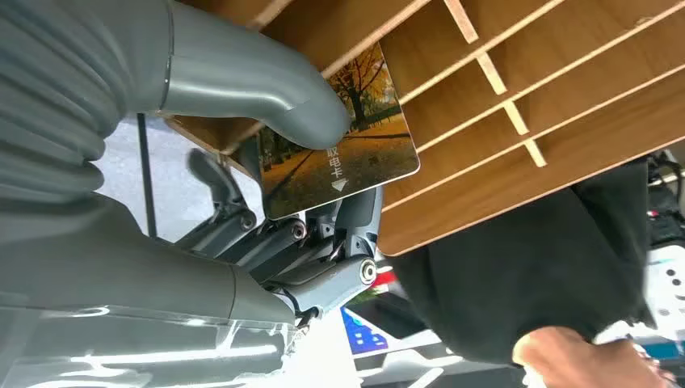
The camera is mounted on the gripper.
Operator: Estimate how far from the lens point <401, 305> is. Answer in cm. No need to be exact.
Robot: Approximately 104 cm.
